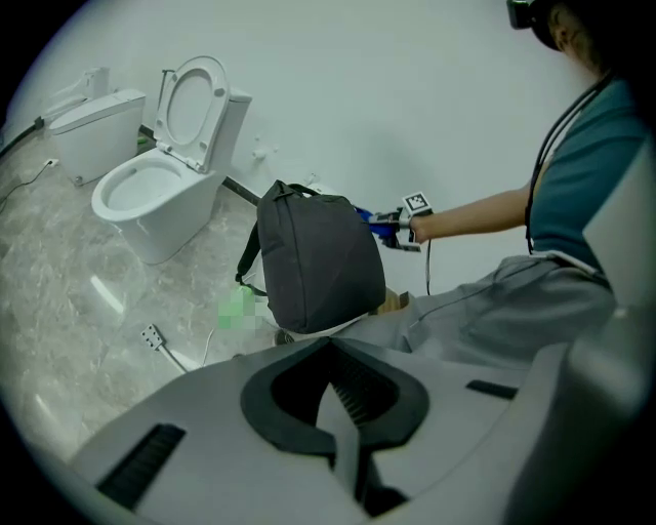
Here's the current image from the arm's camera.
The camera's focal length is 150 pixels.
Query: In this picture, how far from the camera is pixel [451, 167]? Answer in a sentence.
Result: Pixel [451, 167] sits about 62.1 cm away.
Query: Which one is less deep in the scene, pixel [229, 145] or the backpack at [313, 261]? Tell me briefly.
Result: The backpack at [313, 261], I think.
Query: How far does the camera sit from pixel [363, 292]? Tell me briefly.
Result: 35.1 cm, roughly.
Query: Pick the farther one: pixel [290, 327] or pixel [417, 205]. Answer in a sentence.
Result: Pixel [417, 205] is farther.
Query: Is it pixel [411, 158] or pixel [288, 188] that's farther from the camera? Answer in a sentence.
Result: Pixel [411, 158] lies farther out.
